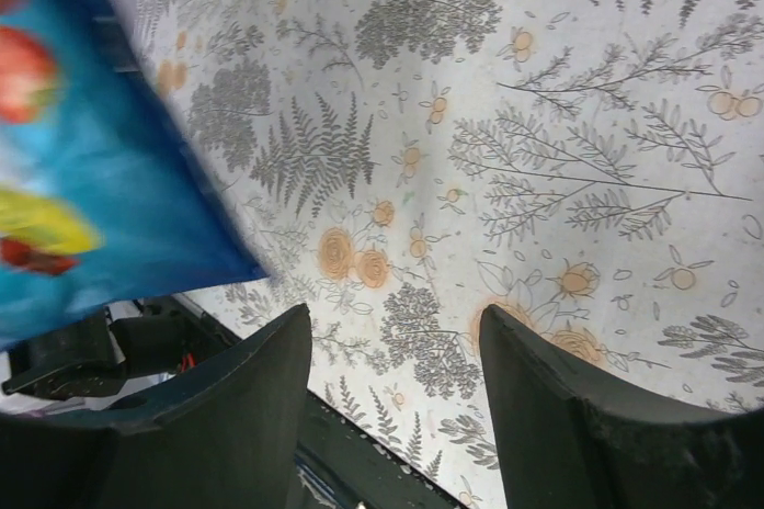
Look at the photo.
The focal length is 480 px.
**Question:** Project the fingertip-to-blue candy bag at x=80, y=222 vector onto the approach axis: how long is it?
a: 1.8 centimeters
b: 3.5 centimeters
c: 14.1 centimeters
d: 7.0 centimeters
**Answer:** b

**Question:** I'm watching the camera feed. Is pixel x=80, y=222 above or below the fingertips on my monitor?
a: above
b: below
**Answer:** a

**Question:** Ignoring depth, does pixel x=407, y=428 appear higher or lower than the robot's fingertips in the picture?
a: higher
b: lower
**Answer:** b

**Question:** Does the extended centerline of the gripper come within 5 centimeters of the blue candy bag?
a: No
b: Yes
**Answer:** a

